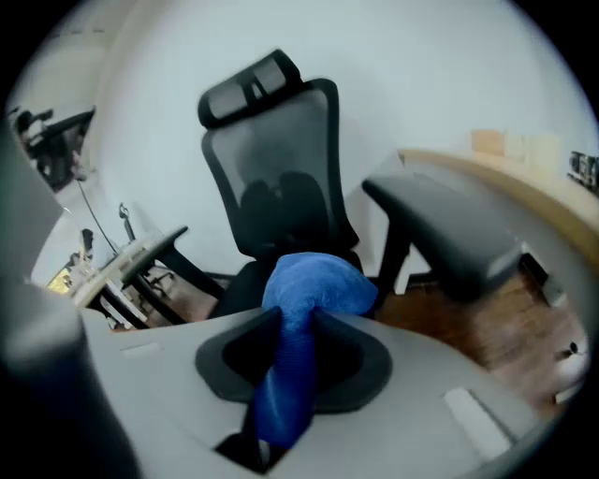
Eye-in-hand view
How far back from the lens is the blue cloth at [303, 304] in centimeters?

The blue cloth at [303, 304] has a depth from the camera of 9.8 centimetres.

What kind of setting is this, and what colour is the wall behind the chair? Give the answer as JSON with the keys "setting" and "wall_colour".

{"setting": "indoor room", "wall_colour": "white"}

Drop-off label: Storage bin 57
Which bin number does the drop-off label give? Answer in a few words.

Bin 57

Which is nearer to the camera, would you say: point [365, 338] or point [311, 305]?

Of point [365, 338] and point [311, 305], nearest the camera position is point [365, 338].

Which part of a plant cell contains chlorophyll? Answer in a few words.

The chloroplasts

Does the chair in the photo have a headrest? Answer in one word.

Yes

Range to point [293, 312] in centimeters?

The scene depth at point [293, 312] is 9.7 centimetres.

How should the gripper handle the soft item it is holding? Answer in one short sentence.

Keep a gentle but firm grip so the soft material doesn't slip out.

